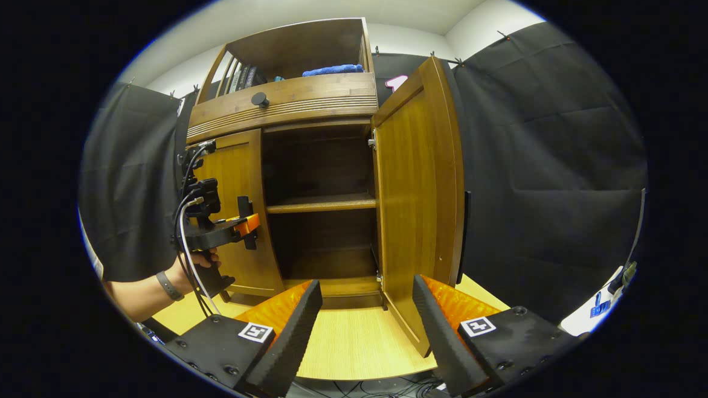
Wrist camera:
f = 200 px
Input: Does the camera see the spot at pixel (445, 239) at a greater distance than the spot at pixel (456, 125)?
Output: yes
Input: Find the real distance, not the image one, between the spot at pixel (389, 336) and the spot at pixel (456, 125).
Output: 539 mm
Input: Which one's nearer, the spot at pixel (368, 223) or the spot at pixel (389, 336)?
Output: the spot at pixel (389, 336)
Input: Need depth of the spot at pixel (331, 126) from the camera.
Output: 447 mm
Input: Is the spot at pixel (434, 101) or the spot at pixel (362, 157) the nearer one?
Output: the spot at pixel (434, 101)
